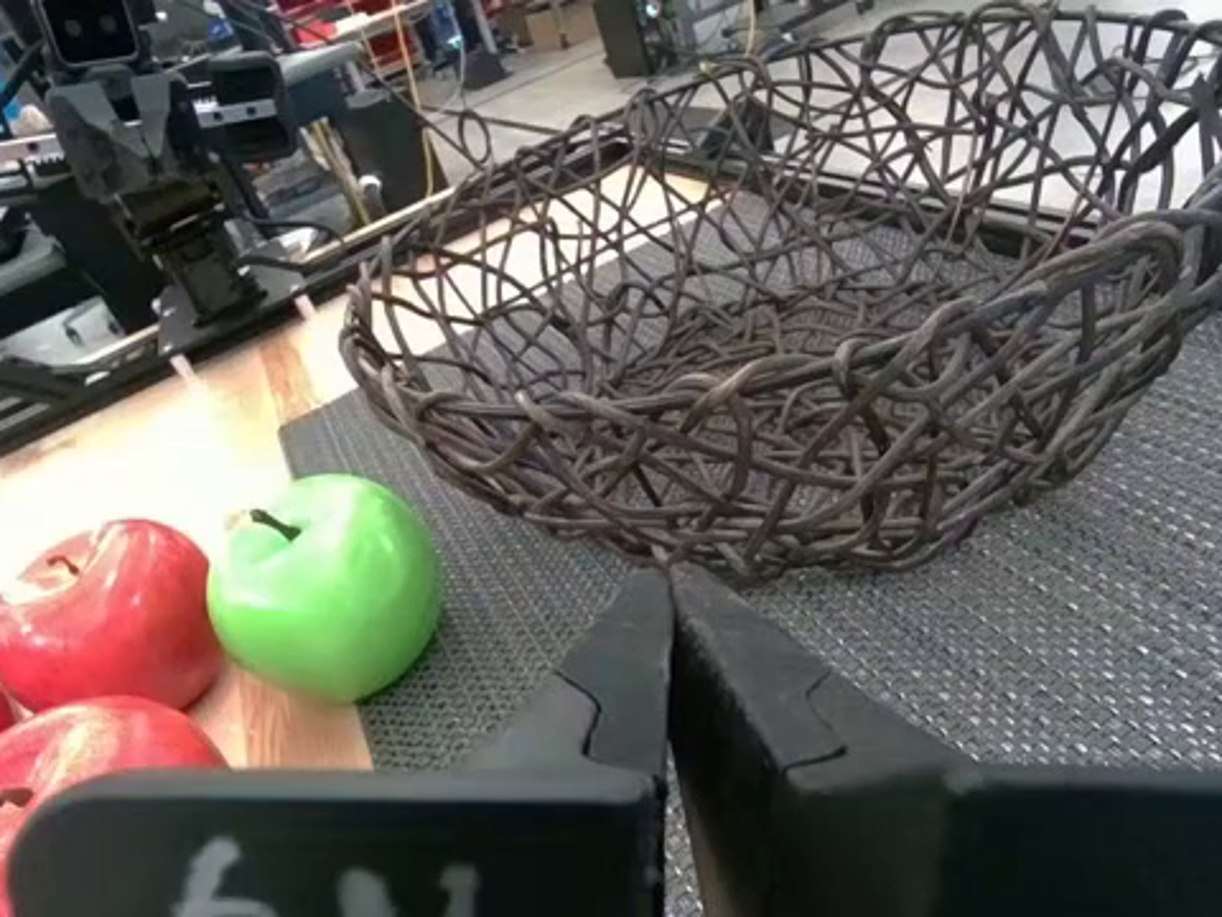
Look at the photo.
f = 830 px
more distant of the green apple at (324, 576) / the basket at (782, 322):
the basket
